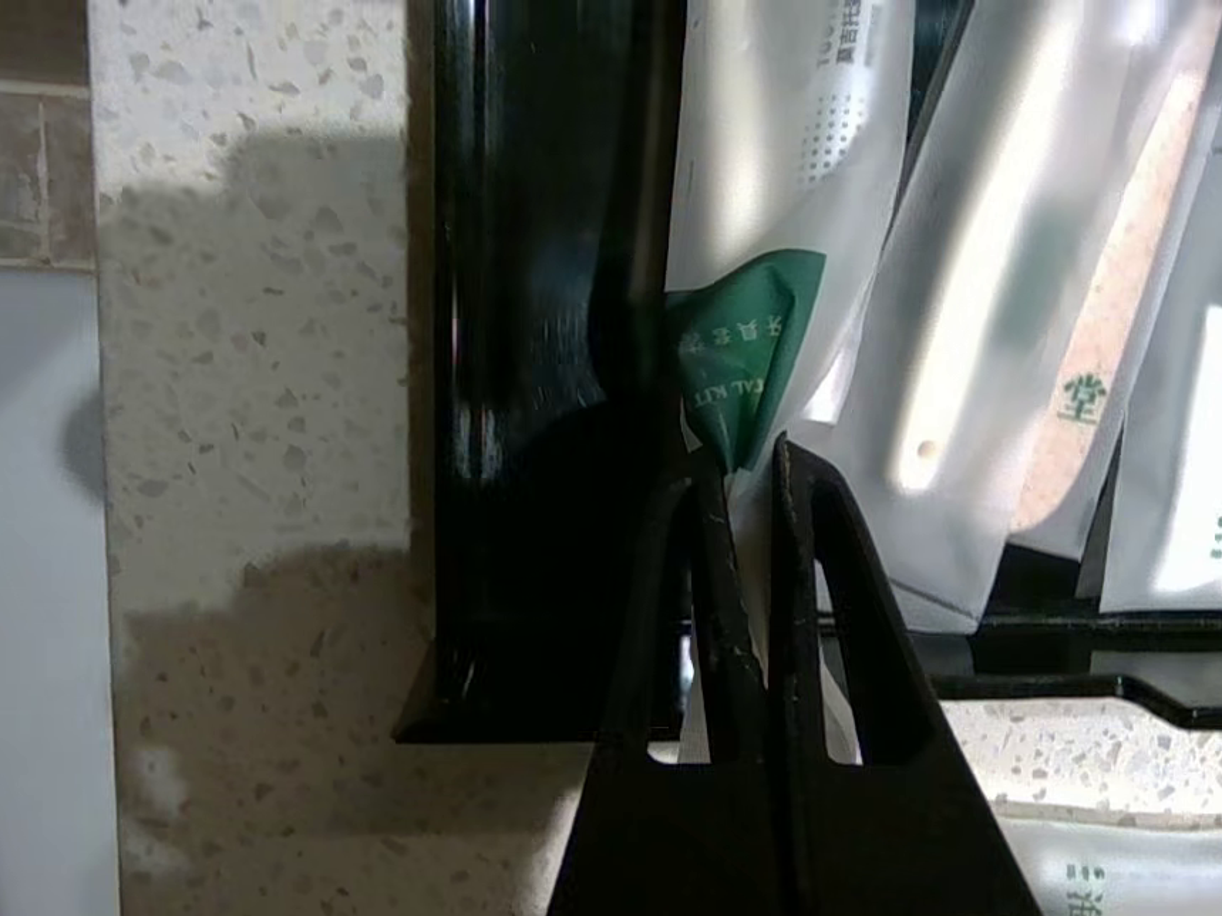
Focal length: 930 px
Input: How wide is the green label from the gripper's point of view, in millimeters?
Output: 20
Input: Need depth of the green label from the camera. (Unit: millimeters)
Output: 147
